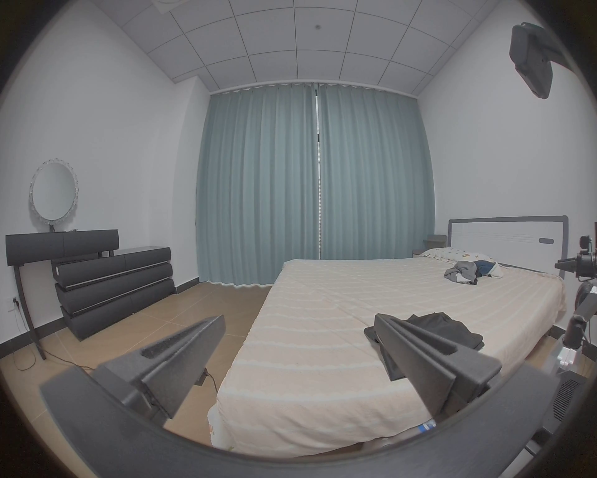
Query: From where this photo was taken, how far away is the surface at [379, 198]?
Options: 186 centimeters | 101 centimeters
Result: 186 centimeters
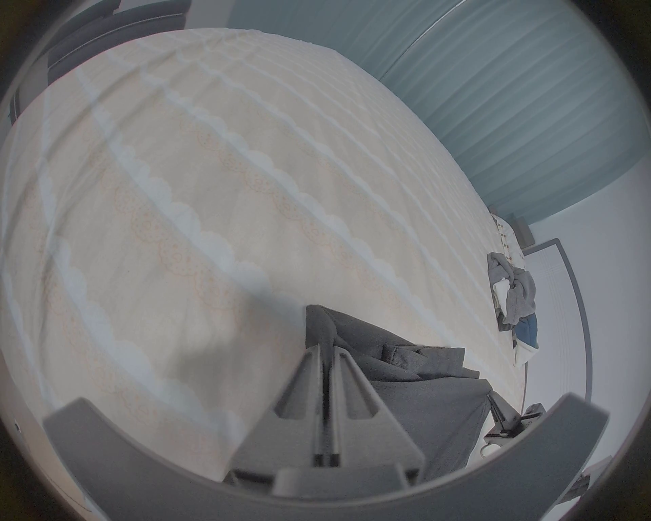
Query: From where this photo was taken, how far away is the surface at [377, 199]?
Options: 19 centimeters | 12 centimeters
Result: 19 centimeters
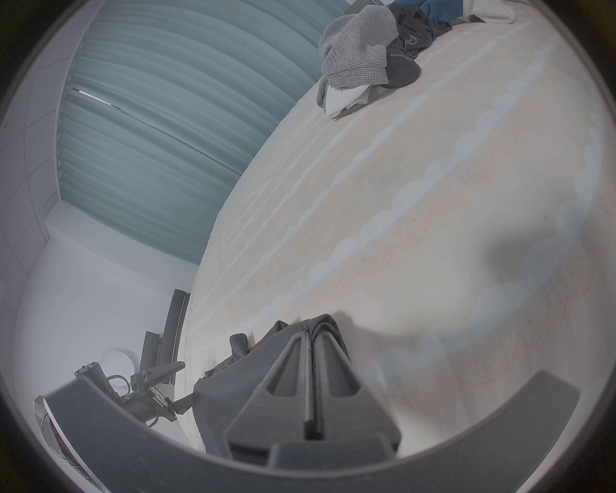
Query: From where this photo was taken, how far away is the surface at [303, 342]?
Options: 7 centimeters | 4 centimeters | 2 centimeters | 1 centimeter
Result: 7 centimeters
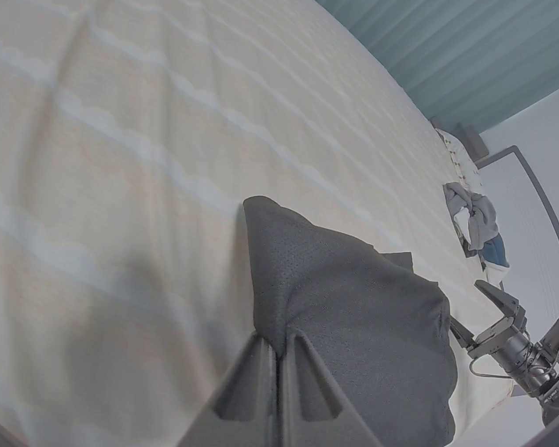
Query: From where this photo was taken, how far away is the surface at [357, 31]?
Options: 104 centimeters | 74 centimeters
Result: 104 centimeters
